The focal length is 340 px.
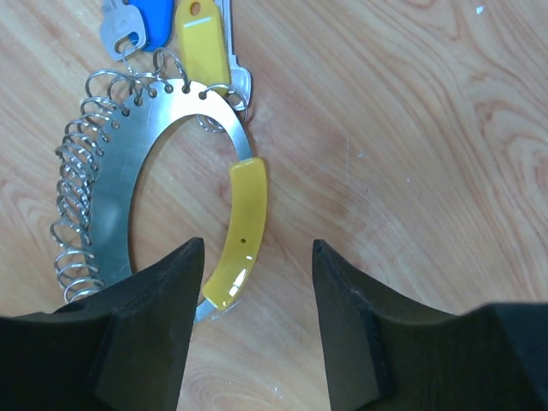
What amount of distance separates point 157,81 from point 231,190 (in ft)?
0.20

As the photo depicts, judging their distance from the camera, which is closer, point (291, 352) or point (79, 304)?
point (79, 304)

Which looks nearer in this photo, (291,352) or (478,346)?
(478,346)

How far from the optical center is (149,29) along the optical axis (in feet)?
0.50

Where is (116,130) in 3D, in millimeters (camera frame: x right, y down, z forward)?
(-75, -35, 157)

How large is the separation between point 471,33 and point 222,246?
5.94 inches

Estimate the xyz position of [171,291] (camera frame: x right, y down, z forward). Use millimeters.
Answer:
(-31, 26, 99)

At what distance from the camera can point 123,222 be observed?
170mm

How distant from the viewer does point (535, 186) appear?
0.15 m

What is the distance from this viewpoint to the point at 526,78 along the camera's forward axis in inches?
5.70

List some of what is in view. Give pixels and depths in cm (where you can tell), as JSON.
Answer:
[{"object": "blue-headed key", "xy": [156, 21], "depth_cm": 15.2}, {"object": "yellow-headed key", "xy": [201, 45], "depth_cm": 15.1}, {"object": "keyring", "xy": [115, 193]}]

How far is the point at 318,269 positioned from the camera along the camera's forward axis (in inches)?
5.14

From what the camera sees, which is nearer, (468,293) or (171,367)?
(171,367)

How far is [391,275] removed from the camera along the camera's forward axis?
0.17 m

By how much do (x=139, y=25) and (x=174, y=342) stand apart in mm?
138

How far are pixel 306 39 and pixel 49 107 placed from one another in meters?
0.13

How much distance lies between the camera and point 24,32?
6.35 inches

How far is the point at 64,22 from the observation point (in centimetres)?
15.9
